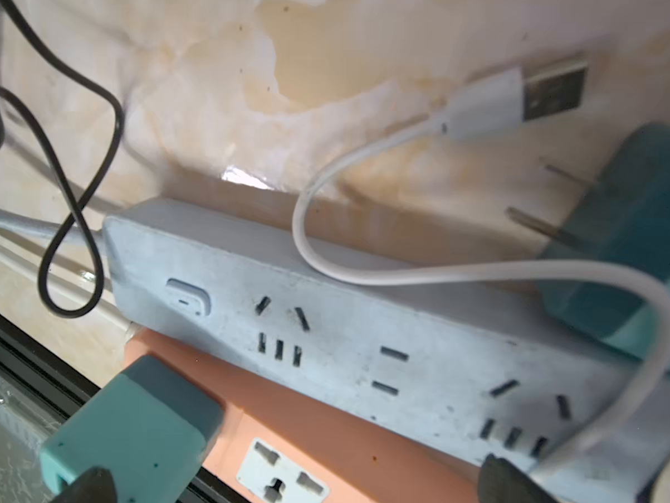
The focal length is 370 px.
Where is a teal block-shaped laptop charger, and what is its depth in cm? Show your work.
Position in the image: (142, 432)
Opposite edges: (81, 408), (184, 489)
Size in the image = sqrt((184 - 81)^2 + (489 - 408)^2) = 131 px
Physical size ≈ 4.3 cm
Distance from the camera = focal length * physical size / size in the image = 370 * 4.3 / 131 = 12.1 cm
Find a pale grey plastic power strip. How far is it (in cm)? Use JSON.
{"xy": [450, 362], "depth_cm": 10.4}
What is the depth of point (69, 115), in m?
0.158
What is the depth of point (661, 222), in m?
0.074
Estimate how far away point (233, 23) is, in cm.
11.6
